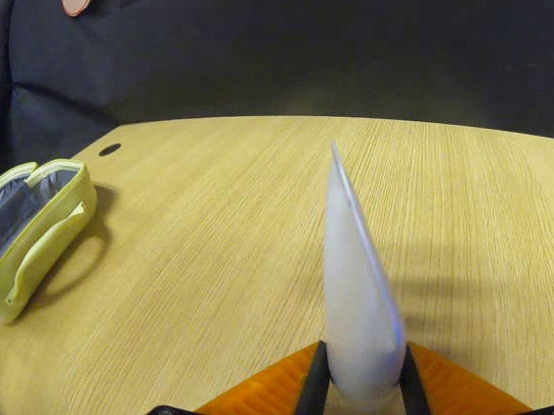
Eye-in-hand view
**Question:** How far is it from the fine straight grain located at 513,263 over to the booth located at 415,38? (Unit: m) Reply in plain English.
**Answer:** Between the fine straight grain located at 513,263 and the booth located at 415,38, the distance is 0.329 m.

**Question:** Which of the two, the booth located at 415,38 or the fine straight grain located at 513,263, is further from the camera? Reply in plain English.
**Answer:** Of the booth located at 415,38 and the fine straight grain located at 513,263, the more distant from the viewpoint is the booth.

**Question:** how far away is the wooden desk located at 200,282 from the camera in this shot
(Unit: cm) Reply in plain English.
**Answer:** The camera is separated from the wooden desk located at 200,282 by 27.8 cm.

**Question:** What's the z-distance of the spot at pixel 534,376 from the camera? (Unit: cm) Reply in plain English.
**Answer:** Seen from the camera, the spot at pixel 534,376 lies at a depth of 12.9 cm.

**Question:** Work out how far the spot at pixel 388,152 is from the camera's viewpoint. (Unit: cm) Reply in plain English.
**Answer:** Relative to the camera, the spot at pixel 388,152 sits at a depth of 38.0 cm.

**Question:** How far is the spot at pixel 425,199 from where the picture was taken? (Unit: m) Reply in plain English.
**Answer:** Relative to the camera, the spot at pixel 425,199 sits at a depth of 0.299 m.

